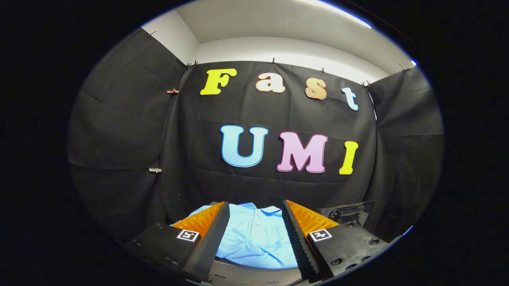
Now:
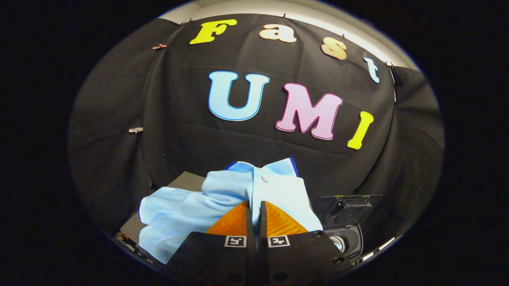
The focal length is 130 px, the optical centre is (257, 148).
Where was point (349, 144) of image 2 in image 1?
[340, 172]
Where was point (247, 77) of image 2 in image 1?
[251, 130]
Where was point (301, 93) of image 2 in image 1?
[293, 139]
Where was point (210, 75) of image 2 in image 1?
[222, 129]
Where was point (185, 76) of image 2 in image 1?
[199, 128]
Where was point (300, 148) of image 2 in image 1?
[299, 183]
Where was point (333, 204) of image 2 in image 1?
[331, 214]
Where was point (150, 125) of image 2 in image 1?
[169, 168]
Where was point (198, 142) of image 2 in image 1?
[213, 185]
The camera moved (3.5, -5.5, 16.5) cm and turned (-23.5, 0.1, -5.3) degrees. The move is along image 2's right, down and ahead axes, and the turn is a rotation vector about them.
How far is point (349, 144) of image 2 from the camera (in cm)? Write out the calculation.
Same point in image 1: (340, 172)
Lens distortion: too large to triangulate
Depth ≈ 69.9 cm
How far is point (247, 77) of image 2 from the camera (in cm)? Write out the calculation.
Same point in image 1: (251, 130)
Lens distortion: too large to triangulate
Depth ≈ 59.1 cm
